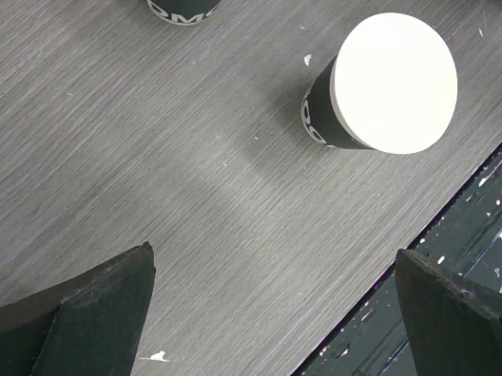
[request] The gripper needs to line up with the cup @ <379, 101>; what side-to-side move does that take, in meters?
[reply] 0.065 m right
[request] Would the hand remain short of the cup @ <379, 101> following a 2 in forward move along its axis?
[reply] yep
